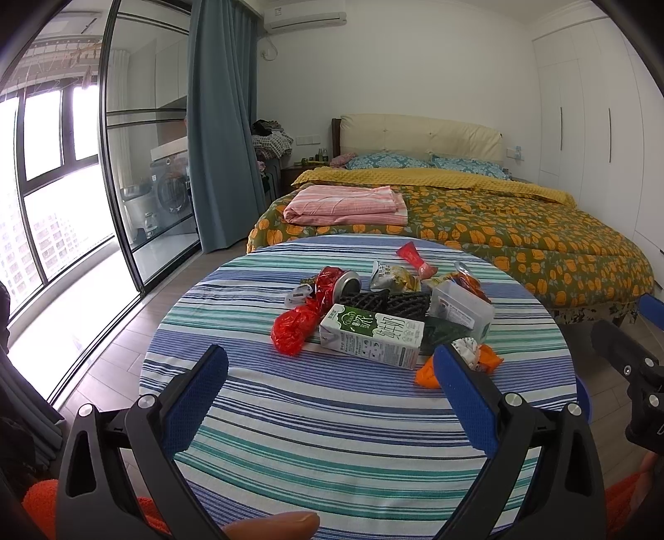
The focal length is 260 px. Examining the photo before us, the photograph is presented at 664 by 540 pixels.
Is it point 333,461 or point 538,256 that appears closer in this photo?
point 333,461

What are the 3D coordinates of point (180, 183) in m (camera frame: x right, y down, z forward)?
(-1.435, -0.905, 2.001)

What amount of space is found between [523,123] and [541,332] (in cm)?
287.5

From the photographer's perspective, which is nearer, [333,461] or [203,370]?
[203,370]

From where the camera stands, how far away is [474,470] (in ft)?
0.501

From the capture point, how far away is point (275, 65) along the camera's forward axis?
1947 mm

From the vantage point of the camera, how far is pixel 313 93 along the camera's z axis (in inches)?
82.15

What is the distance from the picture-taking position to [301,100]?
2139 mm

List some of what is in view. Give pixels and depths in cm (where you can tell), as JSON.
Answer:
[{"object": "striped round table", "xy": [332, 416], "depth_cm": 22.6}, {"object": "green-and-white milk carton", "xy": [372, 335], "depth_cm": 27.4}, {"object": "clear plastic box", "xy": [461, 310]}, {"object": "crushed can", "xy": [347, 283], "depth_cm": 35.2}, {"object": "red plastic bag", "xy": [293, 326], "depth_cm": 30.9}, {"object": "orange wrapper", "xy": [482, 359], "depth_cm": 24.5}]

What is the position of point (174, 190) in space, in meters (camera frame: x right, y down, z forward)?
(-1.527, -0.859, 2.034)

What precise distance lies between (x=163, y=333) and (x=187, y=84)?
1.764 m

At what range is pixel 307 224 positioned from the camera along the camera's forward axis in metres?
0.704

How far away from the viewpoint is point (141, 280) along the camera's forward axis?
4.185ft

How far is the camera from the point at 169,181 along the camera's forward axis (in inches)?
79.37

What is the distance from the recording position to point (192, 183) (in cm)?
150.5

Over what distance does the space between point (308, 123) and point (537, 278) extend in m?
2.479

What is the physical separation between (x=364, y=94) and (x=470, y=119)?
1.104m
